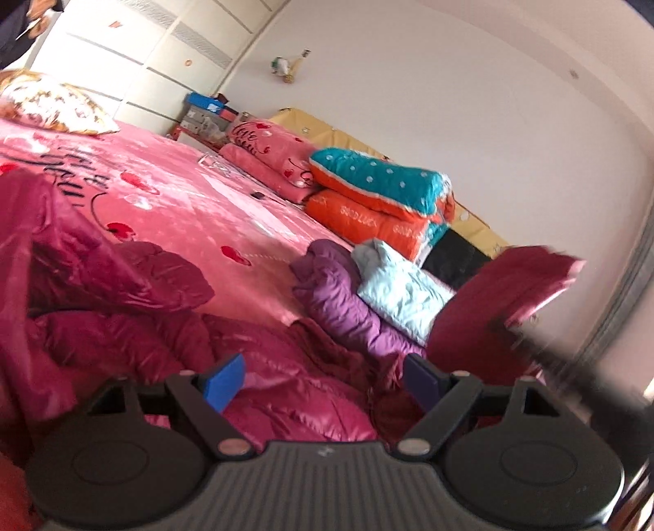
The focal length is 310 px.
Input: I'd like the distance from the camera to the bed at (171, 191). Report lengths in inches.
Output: About 20.6 in
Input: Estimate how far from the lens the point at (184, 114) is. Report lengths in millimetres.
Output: About 2009 mm
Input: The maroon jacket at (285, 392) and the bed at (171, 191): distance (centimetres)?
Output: About 48.2 cm
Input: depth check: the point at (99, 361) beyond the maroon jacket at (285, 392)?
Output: No
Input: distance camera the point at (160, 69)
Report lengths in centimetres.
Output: About 153.6 cm
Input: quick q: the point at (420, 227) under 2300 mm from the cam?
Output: Yes
